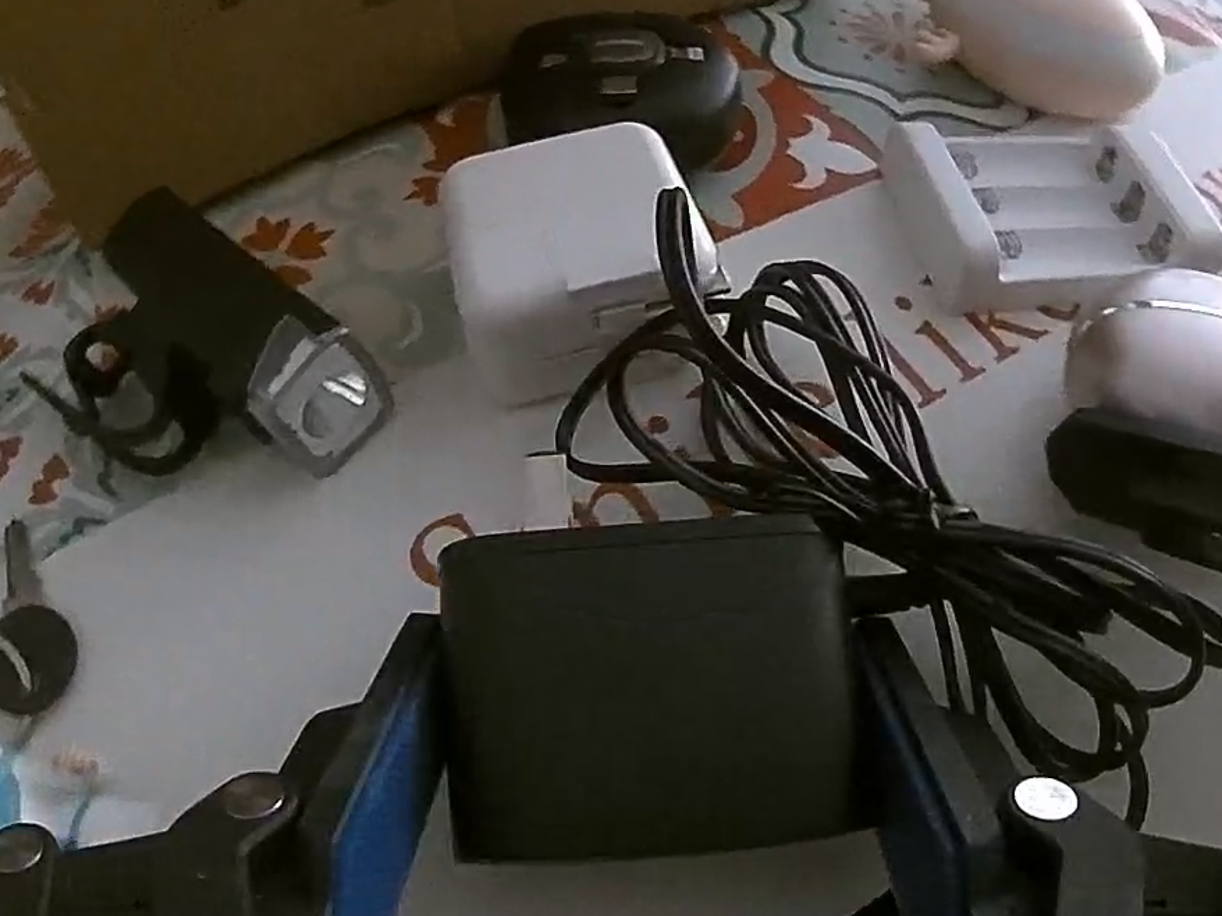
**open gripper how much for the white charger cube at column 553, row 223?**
0.033 metres

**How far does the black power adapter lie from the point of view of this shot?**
0.097 metres

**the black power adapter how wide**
0.048 metres

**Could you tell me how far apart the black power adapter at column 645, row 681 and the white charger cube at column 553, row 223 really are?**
0.080 metres

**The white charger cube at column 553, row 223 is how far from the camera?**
0.142 metres

